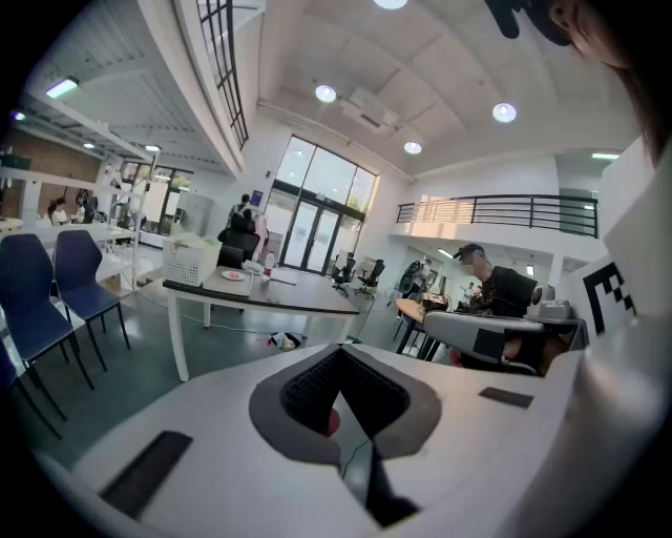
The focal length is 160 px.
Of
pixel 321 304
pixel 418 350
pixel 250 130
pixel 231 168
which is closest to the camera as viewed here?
pixel 321 304

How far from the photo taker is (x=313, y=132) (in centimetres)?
427.1

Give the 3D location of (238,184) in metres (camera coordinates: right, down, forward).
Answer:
(-2.811, -2.318, 3.791)

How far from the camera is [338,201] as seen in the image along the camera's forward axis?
5.324 meters

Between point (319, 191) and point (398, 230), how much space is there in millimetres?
3120

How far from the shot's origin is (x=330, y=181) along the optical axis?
5080mm

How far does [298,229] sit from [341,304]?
4.374m

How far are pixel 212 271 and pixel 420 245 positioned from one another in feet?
21.298

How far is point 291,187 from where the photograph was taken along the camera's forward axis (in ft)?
15.142

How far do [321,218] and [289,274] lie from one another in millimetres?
4201

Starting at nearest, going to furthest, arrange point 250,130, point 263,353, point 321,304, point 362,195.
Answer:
point 321,304 → point 263,353 → point 250,130 → point 362,195

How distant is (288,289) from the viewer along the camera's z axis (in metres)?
1.093

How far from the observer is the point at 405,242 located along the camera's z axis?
6.377m

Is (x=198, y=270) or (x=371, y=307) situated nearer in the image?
(x=198, y=270)

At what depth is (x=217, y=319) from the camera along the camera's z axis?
147.0 cm

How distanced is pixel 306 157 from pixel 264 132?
1.540 metres

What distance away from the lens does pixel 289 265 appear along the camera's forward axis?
513.1cm

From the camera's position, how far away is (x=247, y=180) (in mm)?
3864

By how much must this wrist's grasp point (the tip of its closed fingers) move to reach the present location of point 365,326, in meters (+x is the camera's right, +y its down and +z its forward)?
(0.501, 1.048, 2.653)

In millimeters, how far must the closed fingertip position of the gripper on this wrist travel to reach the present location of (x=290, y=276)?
1339

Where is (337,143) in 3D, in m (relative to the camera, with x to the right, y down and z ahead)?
(-0.014, -4.213, 4.662)

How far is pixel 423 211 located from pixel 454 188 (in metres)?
1.250

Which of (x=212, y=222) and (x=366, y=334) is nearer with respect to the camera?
(x=366, y=334)

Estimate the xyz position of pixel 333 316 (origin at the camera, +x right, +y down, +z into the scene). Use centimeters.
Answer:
(-3.0, 32.9, 99.7)

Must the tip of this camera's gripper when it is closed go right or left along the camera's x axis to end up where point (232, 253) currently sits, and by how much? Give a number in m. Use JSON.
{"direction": "left", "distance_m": 0.778}

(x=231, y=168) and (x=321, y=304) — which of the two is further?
(x=231, y=168)

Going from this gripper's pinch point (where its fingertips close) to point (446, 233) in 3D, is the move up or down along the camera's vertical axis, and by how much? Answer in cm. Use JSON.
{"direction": "up", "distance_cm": 94.8}
